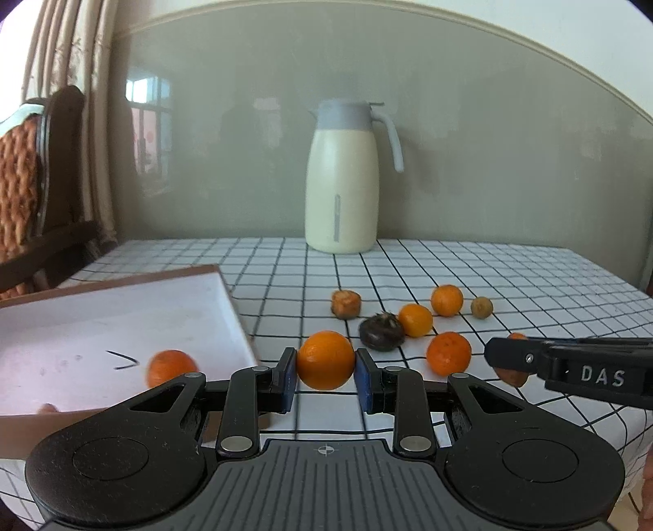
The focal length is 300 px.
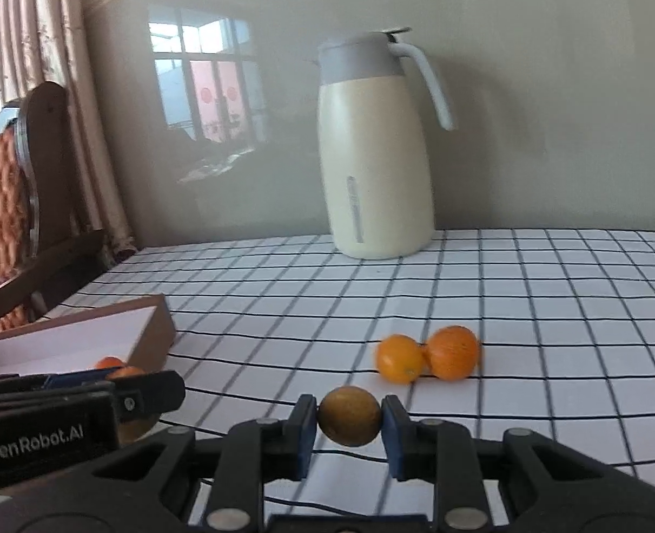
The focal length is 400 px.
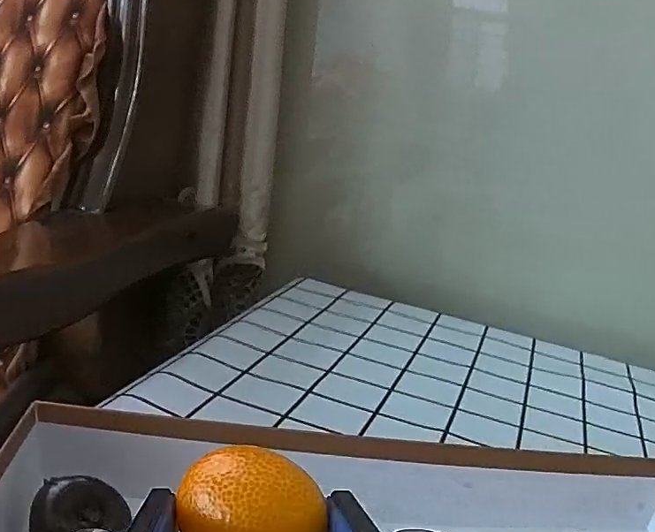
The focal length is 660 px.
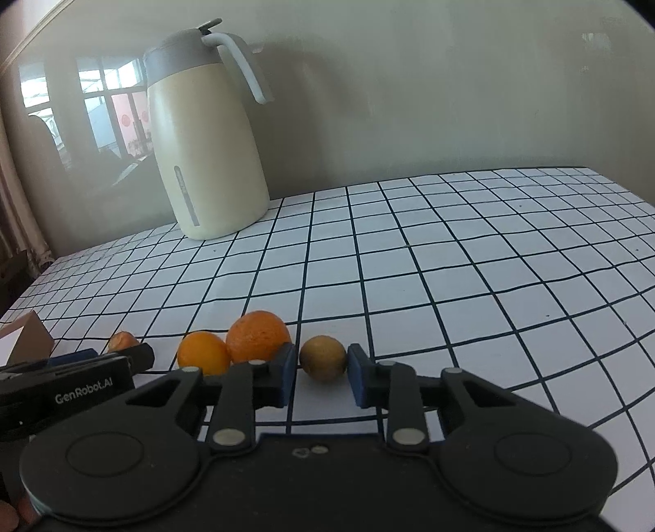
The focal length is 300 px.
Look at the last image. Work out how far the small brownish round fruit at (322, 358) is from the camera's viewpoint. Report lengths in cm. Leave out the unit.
14.0
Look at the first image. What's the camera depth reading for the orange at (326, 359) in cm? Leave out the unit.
13.4
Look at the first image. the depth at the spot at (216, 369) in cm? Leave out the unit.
24.6
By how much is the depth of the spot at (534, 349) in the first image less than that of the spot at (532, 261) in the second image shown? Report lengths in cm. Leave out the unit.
29.5
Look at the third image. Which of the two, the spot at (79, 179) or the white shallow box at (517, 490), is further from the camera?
spot at (79, 179)
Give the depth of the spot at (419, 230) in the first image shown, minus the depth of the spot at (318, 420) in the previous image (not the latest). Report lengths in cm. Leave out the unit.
26.4
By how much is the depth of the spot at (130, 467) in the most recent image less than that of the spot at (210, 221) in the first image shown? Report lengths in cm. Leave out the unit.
60.4
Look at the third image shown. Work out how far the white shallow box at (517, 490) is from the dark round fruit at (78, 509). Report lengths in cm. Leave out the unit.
20.5
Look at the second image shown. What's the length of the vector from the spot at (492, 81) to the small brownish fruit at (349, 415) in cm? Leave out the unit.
52.1
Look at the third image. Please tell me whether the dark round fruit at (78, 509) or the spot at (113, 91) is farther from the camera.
spot at (113, 91)
